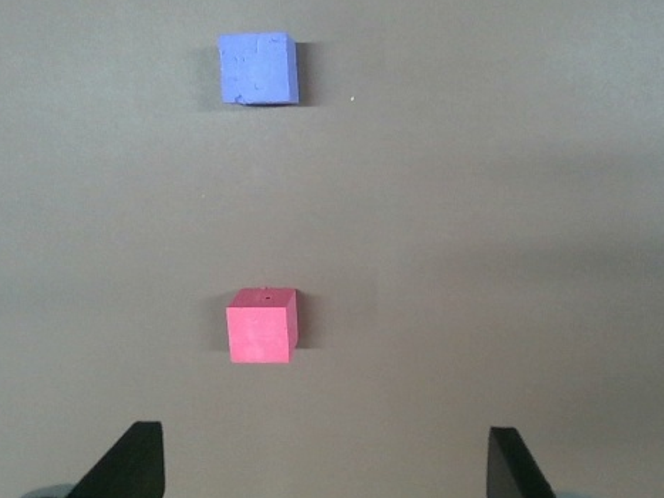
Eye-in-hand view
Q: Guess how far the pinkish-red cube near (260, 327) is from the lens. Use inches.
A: 21.3 in
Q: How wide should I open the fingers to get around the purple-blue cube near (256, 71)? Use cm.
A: 6.6 cm
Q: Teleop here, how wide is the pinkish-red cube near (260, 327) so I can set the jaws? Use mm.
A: 77 mm
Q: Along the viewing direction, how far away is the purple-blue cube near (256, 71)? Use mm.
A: 485 mm
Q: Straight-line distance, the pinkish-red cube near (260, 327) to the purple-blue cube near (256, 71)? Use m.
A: 0.240 m
